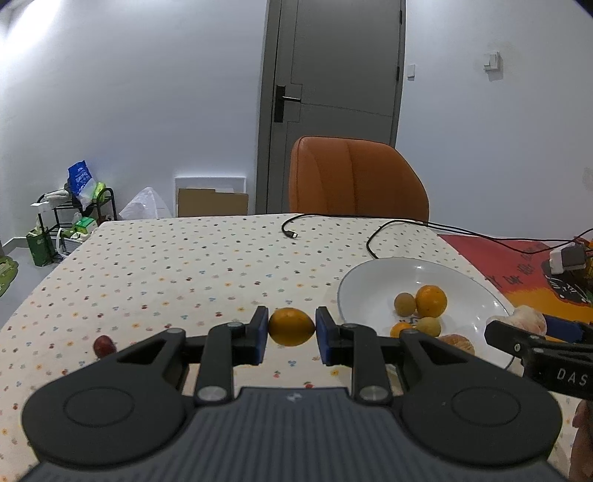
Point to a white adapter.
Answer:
(567, 259)

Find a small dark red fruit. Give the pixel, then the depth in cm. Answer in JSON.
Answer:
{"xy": [103, 345], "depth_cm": 19.3}

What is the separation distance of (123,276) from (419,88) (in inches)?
65.38

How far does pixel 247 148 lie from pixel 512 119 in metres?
1.401

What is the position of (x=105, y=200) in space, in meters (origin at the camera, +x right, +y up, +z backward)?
(-1.217, 0.310, -1.465)

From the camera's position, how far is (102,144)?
54.91 inches

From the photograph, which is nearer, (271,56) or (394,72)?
(271,56)

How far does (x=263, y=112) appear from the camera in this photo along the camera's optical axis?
147.9 centimetres

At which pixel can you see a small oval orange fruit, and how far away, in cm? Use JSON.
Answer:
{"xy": [291, 326], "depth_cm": 13.2}

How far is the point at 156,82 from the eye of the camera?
1295 mm

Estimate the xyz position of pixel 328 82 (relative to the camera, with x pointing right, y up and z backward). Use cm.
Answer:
(20.3, 99.2, -143.7)

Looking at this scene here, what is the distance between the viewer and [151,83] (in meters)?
1.292

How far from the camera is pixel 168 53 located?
4.026 feet

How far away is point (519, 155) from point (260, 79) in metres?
1.382

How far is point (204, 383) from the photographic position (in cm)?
6.4

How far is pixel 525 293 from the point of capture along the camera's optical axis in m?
0.351

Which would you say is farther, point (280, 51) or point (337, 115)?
point (337, 115)

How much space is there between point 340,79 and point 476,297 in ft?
5.180

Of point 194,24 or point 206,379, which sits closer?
point 206,379

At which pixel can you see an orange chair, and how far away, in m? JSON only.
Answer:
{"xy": [355, 174], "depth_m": 0.730}

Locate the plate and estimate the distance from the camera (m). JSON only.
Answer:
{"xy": [370, 281], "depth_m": 0.310}

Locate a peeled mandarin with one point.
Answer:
[457,345]

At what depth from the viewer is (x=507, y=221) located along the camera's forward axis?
31.51 inches
